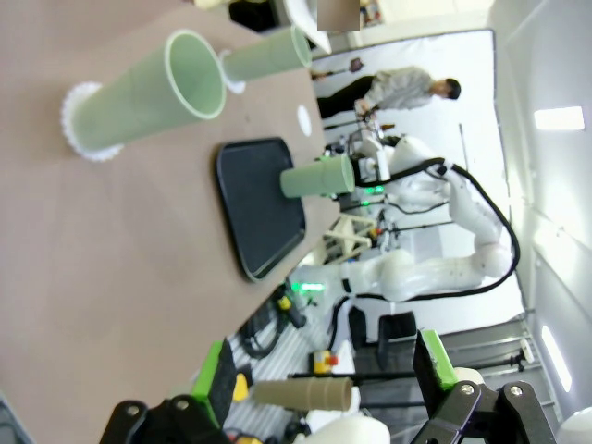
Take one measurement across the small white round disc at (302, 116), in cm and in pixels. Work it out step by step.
True size ≈ 10.8 cm
Edge pixels: (299, 105), (309, 136)
Size in the image = √((309 - 299)² + (136 - 105)²) = 33 px
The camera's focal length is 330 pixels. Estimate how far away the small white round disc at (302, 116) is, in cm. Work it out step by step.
Distance = focal length × true size / size in the image = 330 × 10.8 / 33 = 108.0 cm
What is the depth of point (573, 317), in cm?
236.9
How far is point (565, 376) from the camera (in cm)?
246.0
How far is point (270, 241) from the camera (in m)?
0.726
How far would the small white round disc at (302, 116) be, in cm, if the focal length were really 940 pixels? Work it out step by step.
Distance = focal length × true size / size in the image = 940 × 10.8 / 33 = 307.6 cm
